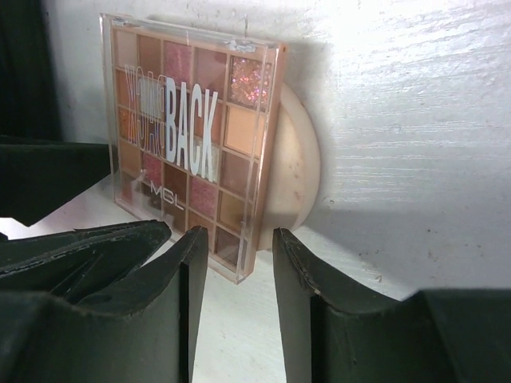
tool tip to the eyeshadow palette along axis - 5 cm
the eyeshadow palette sideways distance from gripper - Left by 2 cm
